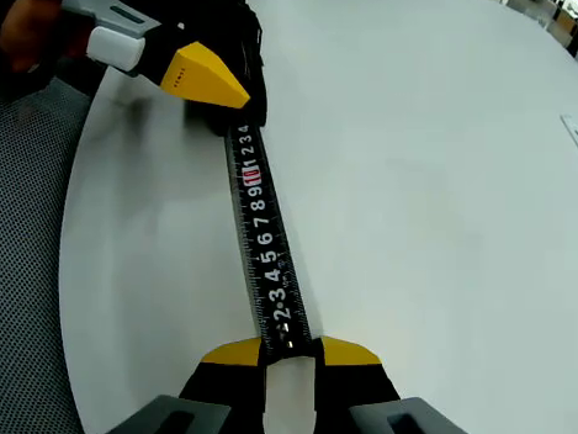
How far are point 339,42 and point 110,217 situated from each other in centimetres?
26.3

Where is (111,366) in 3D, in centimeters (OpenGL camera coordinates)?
(-11.9, -10.1, -12.4)

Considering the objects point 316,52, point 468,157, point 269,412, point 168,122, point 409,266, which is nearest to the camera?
point 269,412

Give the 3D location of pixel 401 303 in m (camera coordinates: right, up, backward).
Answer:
(0.063, -0.050, -0.133)

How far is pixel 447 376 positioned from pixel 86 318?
24.2 cm

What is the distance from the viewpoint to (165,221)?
0.521ft

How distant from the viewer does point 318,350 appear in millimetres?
97

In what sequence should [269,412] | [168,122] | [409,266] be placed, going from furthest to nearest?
[168,122] → [409,266] → [269,412]

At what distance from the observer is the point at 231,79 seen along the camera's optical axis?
0.438 ft

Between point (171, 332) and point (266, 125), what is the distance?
15.3 cm

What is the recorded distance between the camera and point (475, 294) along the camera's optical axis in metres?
0.130

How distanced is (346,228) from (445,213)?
70 mm

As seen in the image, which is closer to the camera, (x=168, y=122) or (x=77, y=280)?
(x=77, y=280)

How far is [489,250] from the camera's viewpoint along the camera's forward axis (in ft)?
0.456

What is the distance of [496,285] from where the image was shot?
0.428 ft

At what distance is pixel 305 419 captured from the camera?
112 mm

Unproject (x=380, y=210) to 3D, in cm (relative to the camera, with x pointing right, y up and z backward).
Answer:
(5.6, 0.4, -15.4)

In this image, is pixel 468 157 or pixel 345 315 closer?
pixel 345 315

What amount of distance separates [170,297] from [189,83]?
12.6cm

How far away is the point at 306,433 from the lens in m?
0.109

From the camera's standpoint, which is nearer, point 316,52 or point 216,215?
point 216,215

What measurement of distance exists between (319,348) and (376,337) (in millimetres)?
48

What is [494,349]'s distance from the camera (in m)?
0.115
